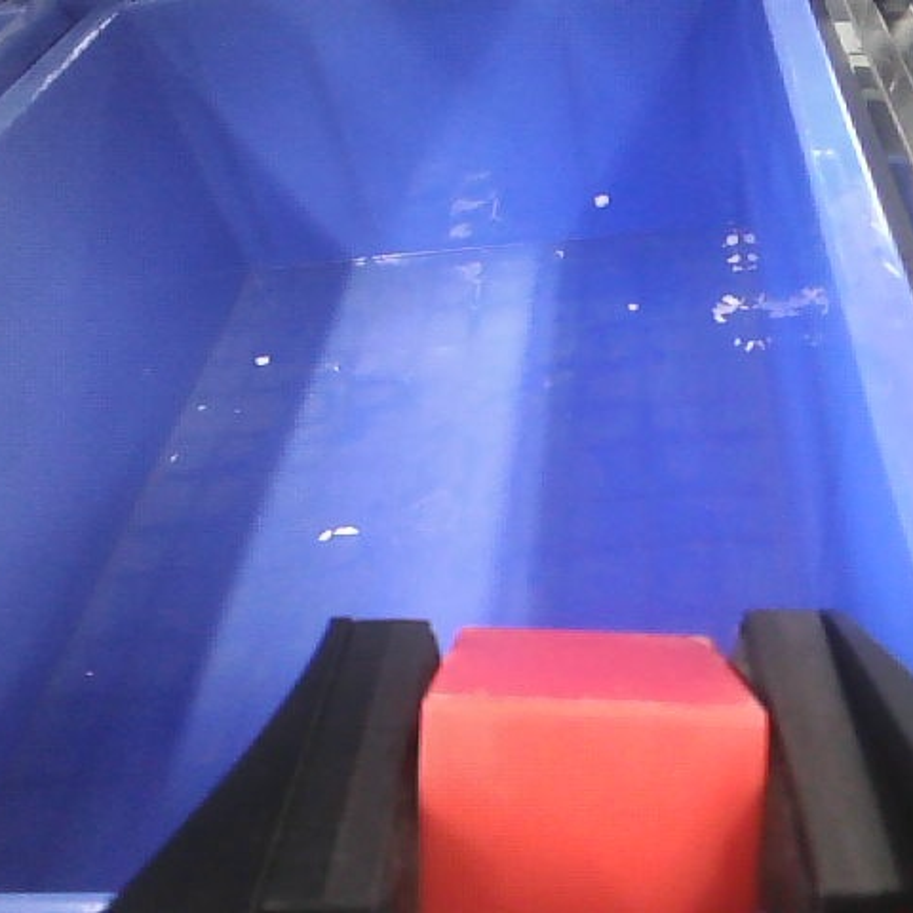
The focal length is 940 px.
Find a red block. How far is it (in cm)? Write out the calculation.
Location: (594, 761)
Edge pixels: (421, 771), (765, 771)
Size in the image = 765 - 421 = 344 px
True size ≈ 3.1 cm
Distance = focal length * true size / size in the image = 940 * 3.1 / 344 = 8.5 cm
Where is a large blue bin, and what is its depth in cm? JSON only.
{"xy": [463, 312], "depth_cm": 54.9}
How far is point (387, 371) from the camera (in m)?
0.520
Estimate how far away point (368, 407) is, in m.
0.500
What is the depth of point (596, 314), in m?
0.531
